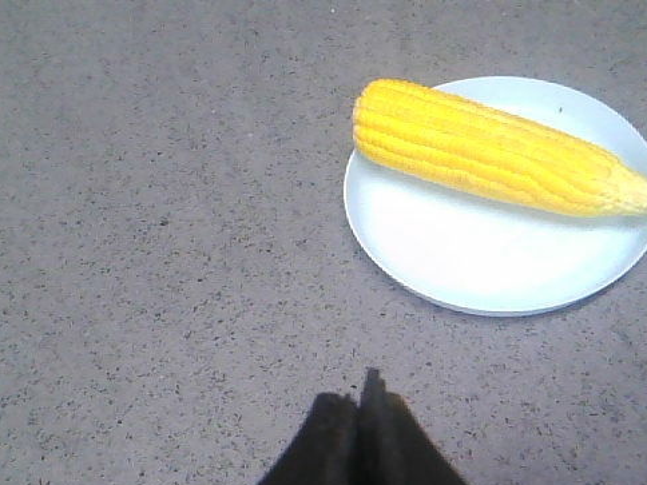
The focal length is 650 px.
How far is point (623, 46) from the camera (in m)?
0.47
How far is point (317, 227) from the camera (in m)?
0.41
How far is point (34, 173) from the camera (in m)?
0.46
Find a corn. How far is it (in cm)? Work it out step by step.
Position in the image: (445, 139)
Edge pixels: (496, 200), (523, 118)
Span in pixels = sqrt((523 - 496)**2 + (200 - 118)**2) = 86 px
Actual span ~ 4.7 cm
Distance = focal length * actual span / span in pixels = 650 * 4.7 / 86 = 35.5 cm
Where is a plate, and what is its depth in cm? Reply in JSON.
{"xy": [475, 254], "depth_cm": 37.9}
